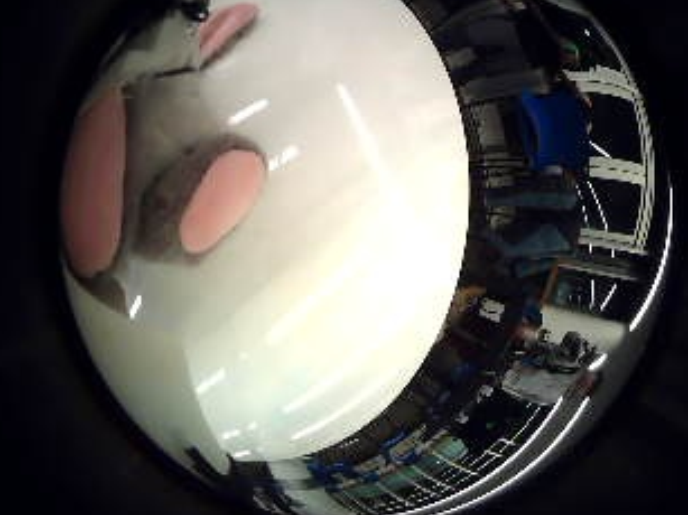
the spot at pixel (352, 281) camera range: 133 millimeters.
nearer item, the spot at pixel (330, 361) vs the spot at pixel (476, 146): The spot at pixel (330, 361).
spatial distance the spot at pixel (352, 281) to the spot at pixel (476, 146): 1888 millimeters.
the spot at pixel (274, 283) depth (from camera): 109 millimeters.
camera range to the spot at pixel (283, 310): 117 millimeters.
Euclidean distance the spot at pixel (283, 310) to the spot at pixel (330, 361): 76 millimeters.
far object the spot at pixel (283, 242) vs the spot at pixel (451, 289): The spot at pixel (451, 289).
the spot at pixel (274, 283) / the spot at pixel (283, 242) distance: 28 millimeters.
